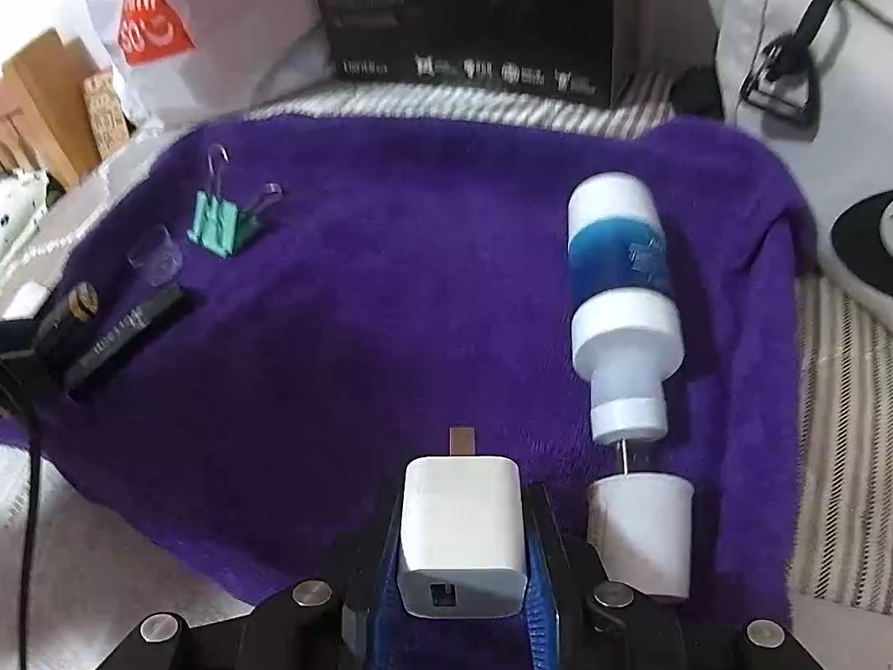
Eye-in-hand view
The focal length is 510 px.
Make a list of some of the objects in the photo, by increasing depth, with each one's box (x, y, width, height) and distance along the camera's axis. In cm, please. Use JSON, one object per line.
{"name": "white plastic cap", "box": [588, 473, 105, 126], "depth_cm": 11.5}
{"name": "white and blue bottle", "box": [567, 173, 126, 426], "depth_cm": 14.1}
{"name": "white plastic cap", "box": [571, 288, 113, 156], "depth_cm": 14.3}
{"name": "white plastic cap", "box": [568, 173, 95, 71], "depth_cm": 17.1}
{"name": "clear plastic cup", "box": [127, 224, 55, 63], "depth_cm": 23.1}
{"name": "teal binder clip", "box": [187, 144, 52, 114], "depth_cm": 23.1}
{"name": "teal binder clip", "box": [231, 182, 52, 72], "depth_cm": 23.3}

